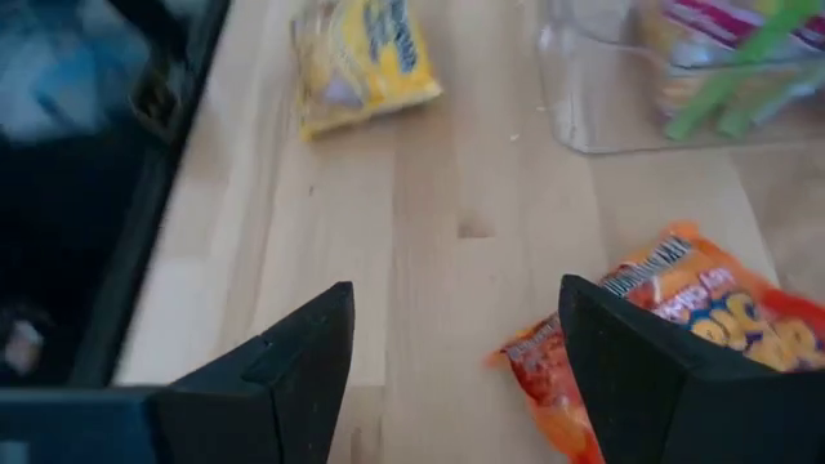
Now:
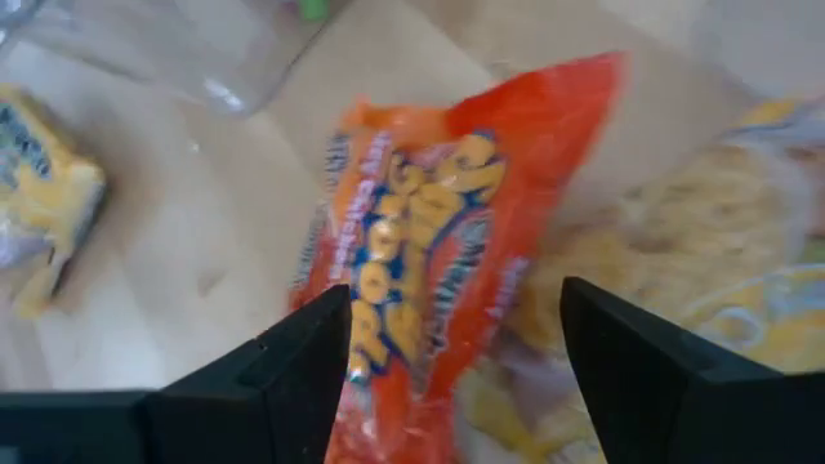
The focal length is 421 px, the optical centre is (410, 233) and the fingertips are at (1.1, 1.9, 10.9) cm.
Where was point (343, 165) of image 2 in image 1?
[675, 260]
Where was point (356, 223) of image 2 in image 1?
[683, 307]
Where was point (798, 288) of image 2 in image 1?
out of view
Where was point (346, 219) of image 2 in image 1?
[673, 298]
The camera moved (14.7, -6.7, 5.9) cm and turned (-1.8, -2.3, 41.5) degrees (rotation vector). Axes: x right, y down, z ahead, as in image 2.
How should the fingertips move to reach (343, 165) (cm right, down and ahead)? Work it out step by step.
In image 1: (675, 260)
Lens distortion: small
Corrected for the turn = (675, 260) rotated by (1.8, 2.3, -41.5) degrees = (644, 55)
Parallax in x = 644 - 343 = 301 px
Pixels from centre = 644 - 410 = 234 px
Depth = (focal length * move right - pixels from centre * move ahead) / parallax = (421 * 14.7 - 234 * 5.9) / 301 = (6188.7 - 1380.6) / 301 = 4808.1 / 301 = 16.0 cm
Right of the camera = (x - centre x) * depth / focal length = (343 - 410) * 16.0 / 421 = -2.5 cm
Down from the camera = (y - centre y) * depth / focal length = (165 - 233) * 16.0 / 421 = -2.6 cm
From the fingertips = (right, down, depth) - fingertips = (-2.5, -2.6, 16.0) - (1.1, 1.9, 10.9) = (-3.6, -4.5, 5.1) cm
Would the fingertips close on that exact spot? no
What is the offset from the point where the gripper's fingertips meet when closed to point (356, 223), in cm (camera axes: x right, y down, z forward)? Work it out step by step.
In image 1: (683, 307)
Lens distortion: small
Corrected for the turn = (683, 307) rotated by (1.8, 2.3, -41.5) degrees = (682, 85)
Parallax in x = 682 - 356 = 326 px
Pixels from centre = 682 - 410 = 272 px
Depth = (focal length * move right - pixels from centre * move ahead) / parallax = (421 * 14.7 - 272 * 5.9) / 326 = (6188.7 - 1604.8) / 326 = 4583.9 / 326 = 14.1 cm
Right of the camera = (x - centre x) * depth / focal length = (356 - 410) * 14.1 / 421 = -1.8 cm
Down from the camera = (y - centre y) * depth / focal length = (223 - 233) * 14.1 / 421 = -0.3 cm
From the fingertips = (right, down, depth) - fingertips = (-1.8, -0.3, 14.1) - (1.1, 1.9, 10.9) = (-2.9, -2.2, 3.2) cm
Would the fingertips close on that exact spot? no
